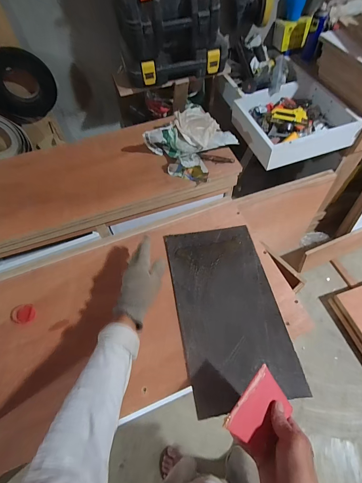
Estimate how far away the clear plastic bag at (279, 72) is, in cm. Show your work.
Opposite edges: (281, 54), (272, 95)
Real span ~ 18.9 cm
Apparent span = sqrt((281 - 272)**2 + (95 - 54)**2) = 42 px
Focal length ~ 260 px
Distance from the camera = focal length * real span / apparent span = 260 * 18.9 / 42 = 117.0 cm
